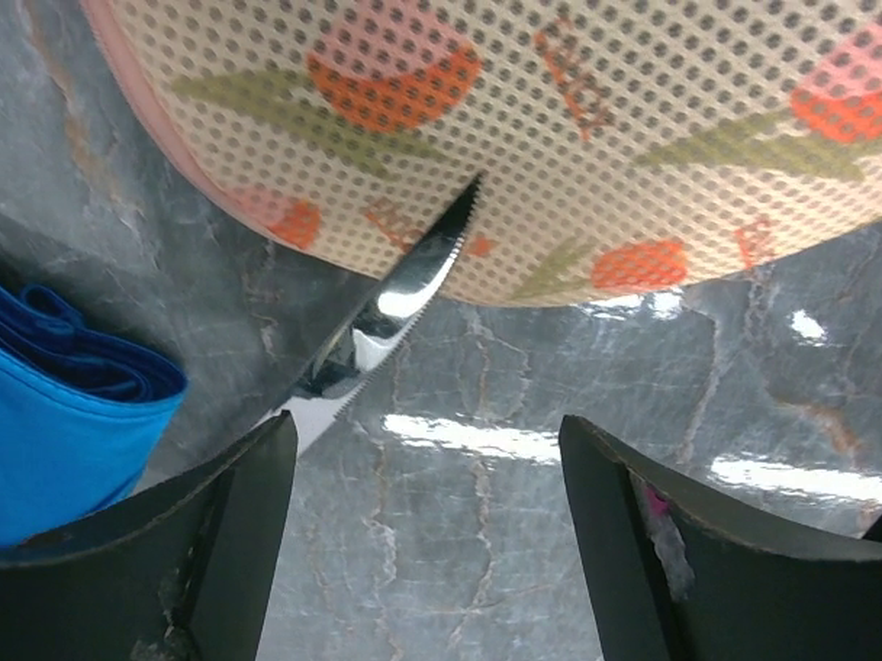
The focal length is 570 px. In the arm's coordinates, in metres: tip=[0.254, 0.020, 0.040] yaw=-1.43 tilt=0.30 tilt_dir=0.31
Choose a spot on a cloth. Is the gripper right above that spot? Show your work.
Cloth: at (76, 402)
Where the gripper would land: (433, 361)
Gap right in the picture ≈ -0.094 m
Gap up in the picture ≈ 0.005 m (as if seen from straight overhead; perspective puts the point's pixel below the landing spot)
Picture right, in the arm's axes = (cos(yaw), sin(yaw)) = (cos(-1.43), sin(-1.43)) = (0.140, -0.990)
Picture up, in the arm's axes = (-sin(yaw), cos(yaw)) = (0.990, 0.140)
Move = gap right · picture right + gap up · picture up = -0.094 · (0.140, -0.990) + 0.005 · (0.990, 0.140) = (-0.008, 0.094) m
New position = tip + move = (0.254, 0.020) + (-0.008, 0.094) = (0.246, 0.114) m
Distance to move = √((-0.008)² + 0.094²) = 0.094 m
Lined up (within 0.02 m)? 0.094 ≥ 0.02, so no
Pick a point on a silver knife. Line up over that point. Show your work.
Silver knife: at (366, 339)
Where the gripper would land: (433, 361)
Gap right in the picture ≈ -0.016 m
Gap up in the picture ≈ 0.022 m
Picture right, in the arm's axes = (cos(yaw), sin(yaw)) = (cos(-1.43), sin(-1.43)) = (0.140, -0.990)
Picture up, in the arm's axes = (-sin(yaw), cos(yaw)) = (0.990, 0.140)
Move = gap right · picture right + gap up · picture up = -0.016 · (0.140, -0.990) + 0.022 · (0.990, 0.140) = (0.020, 0.019) m
New position = tip + move = (0.254, 0.020) + (0.020, 0.019) = (0.274, 0.039) m
Distance to move = √(0.020² + 0.019²) = 0.028 m
Lined up already (within 0.02 m)? 0.028 ≥ 0.02, so no
